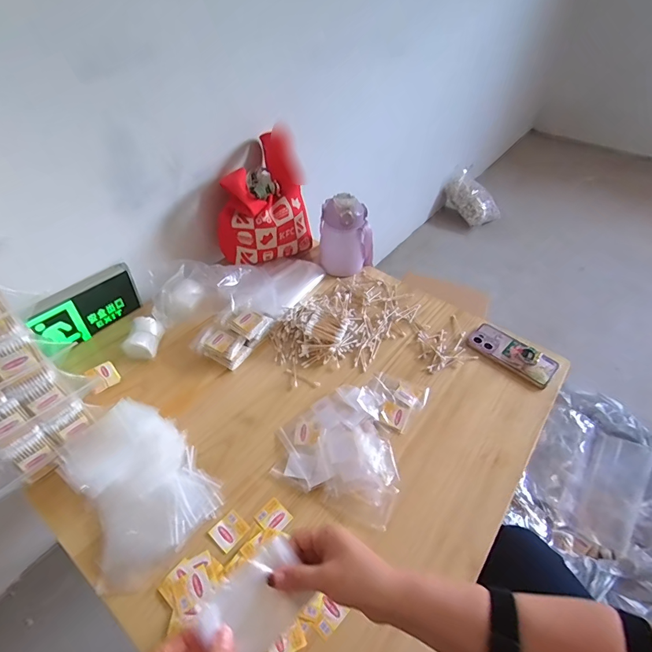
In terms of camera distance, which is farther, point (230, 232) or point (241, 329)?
point (230, 232)

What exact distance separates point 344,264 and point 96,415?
1.834 ft

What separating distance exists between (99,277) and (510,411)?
31.04 inches

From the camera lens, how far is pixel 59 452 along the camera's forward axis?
556 mm

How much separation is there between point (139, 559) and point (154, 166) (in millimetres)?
696

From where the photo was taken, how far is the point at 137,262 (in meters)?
0.811

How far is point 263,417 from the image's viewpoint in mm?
655

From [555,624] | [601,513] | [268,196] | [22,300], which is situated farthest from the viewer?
[601,513]

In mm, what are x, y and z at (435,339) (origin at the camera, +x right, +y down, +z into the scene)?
(219, 26, 780)

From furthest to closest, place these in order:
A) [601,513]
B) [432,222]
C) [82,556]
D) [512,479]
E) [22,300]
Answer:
[432,222]
[601,513]
[22,300]
[512,479]
[82,556]

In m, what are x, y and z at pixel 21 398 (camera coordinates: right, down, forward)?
(-0.398, 0.095, 0.509)

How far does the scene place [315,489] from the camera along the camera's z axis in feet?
1.861

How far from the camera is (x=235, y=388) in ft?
2.272

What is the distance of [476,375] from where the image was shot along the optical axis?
72.3cm

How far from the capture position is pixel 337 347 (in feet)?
2.396

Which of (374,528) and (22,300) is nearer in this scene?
(374,528)

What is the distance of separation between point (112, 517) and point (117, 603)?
10.0 cm

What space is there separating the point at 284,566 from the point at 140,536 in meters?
0.249

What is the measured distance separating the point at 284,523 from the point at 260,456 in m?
0.106

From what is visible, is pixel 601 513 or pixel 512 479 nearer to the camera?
pixel 512 479

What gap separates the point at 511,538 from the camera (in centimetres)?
55.8

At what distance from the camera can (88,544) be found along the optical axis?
0.518 metres

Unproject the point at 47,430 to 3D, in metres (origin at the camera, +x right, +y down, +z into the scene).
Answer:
(-0.395, 0.148, 0.552)
